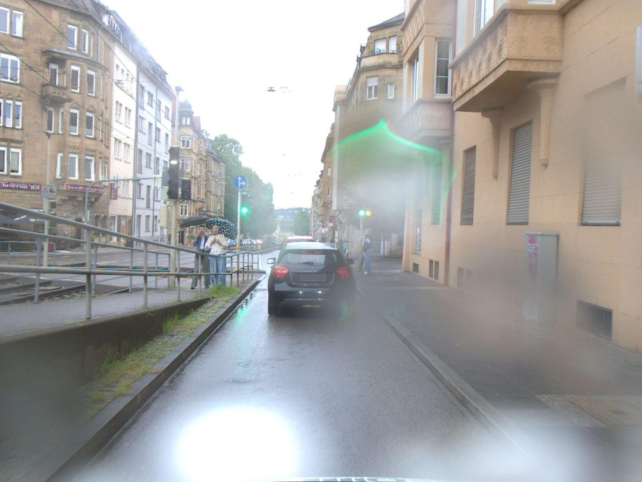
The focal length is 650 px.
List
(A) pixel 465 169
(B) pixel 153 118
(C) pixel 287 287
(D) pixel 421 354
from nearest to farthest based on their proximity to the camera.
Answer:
(D) pixel 421 354 → (C) pixel 287 287 → (A) pixel 465 169 → (B) pixel 153 118

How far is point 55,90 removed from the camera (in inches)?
2027

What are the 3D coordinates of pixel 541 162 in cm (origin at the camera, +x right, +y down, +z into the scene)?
(415, -140, 1220)

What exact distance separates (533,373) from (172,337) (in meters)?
4.84

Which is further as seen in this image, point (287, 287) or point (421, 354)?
point (287, 287)

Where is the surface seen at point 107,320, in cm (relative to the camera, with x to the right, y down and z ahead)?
(-220, 78, 668)

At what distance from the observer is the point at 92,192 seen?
54.5 m

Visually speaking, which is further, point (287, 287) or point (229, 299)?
point (229, 299)

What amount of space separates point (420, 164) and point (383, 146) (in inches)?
1115

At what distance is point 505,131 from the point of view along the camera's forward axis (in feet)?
47.5

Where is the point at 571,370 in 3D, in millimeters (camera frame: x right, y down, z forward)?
(2803, 1377, 7258)

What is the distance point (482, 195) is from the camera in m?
16.1

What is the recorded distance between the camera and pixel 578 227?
10464 millimetres

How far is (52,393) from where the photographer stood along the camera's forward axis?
508 centimetres

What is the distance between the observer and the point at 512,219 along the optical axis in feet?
45.5

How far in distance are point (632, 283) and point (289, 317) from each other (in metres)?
6.24

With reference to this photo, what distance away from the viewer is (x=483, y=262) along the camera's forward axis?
15927mm

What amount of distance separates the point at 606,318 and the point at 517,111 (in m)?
5.35

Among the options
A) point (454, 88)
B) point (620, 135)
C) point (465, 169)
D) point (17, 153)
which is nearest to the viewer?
point (620, 135)

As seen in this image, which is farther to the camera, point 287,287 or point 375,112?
point 375,112

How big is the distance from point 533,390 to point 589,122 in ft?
18.4

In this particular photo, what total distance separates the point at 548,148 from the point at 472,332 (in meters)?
3.71

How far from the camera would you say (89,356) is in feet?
19.5
